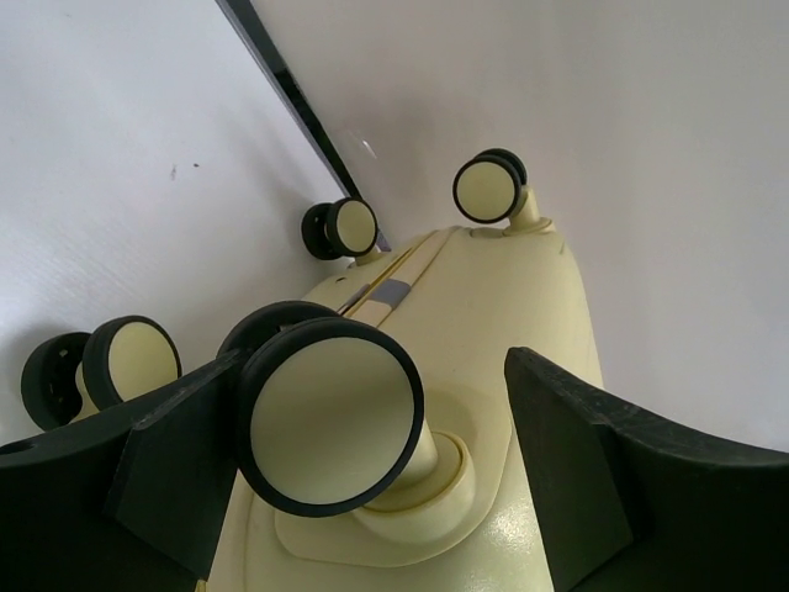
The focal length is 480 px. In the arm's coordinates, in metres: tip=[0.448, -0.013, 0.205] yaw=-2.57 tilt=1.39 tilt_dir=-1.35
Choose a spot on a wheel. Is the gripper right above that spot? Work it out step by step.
Wheel: pixel (329, 418)
Where the gripper would land: (96, 383)
Offset right in the image: about -0.024 m, after correcting for the viewing angle (in raw pixels, the point is right of the landing spot)
Offset up in the image: about -0.021 m
Image right, in the arm's axes = (cos(yaw), sin(yaw)) = (cos(-2.57), sin(-2.57)) = (-0.841, -0.541)
Image up, in the arm's axes = (-sin(yaw), cos(yaw)) = (0.541, -0.841)
Move = offset right * image right + offset up * image up = -0.024 * (-0.841, -0.541) + (-0.021) * (0.541, -0.841) = (0.009, 0.031) m
Target = tip + move = (0.448, -0.013) + (0.009, 0.031) = (0.457, 0.018) m
Length of the move = sqrt(0.009^2 + 0.031^2) = 0.032 m
Lined up (within 0.02 m)? 0.032 >= 0.02, so no
